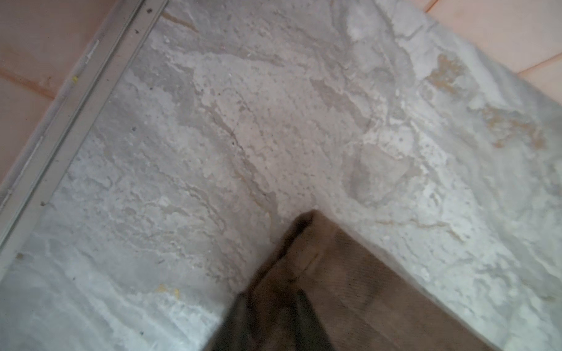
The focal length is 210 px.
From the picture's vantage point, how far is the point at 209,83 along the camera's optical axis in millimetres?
102

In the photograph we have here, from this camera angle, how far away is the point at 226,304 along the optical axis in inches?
3.78

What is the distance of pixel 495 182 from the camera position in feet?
0.38

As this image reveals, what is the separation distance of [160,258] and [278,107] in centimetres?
8.9

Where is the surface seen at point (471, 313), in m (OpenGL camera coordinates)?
(0.097, -0.066, -0.109)

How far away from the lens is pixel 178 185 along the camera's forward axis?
0.10m

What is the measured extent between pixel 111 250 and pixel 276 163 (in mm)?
87

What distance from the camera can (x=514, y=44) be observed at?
0.12 m

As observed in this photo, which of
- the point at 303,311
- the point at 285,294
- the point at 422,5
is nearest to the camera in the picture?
the point at 303,311

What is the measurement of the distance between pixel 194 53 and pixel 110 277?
4.28 inches

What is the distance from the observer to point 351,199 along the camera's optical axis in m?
0.11

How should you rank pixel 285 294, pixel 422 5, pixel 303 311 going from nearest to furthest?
pixel 303 311 < pixel 285 294 < pixel 422 5

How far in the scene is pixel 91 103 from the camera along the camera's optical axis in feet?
0.32

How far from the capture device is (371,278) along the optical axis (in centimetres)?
10.4

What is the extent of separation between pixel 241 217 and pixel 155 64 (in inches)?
3.23

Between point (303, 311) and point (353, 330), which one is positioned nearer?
point (303, 311)

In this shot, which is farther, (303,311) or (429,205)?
(429,205)

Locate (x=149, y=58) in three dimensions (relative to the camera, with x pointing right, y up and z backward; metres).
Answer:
(-0.065, 0.054, -0.100)

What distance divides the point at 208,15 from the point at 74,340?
6.28 inches

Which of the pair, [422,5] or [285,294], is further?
[422,5]

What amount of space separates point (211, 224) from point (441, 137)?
125mm

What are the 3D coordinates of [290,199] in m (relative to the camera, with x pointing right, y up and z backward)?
(0.004, -0.011, -0.103)

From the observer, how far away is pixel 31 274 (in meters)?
0.09
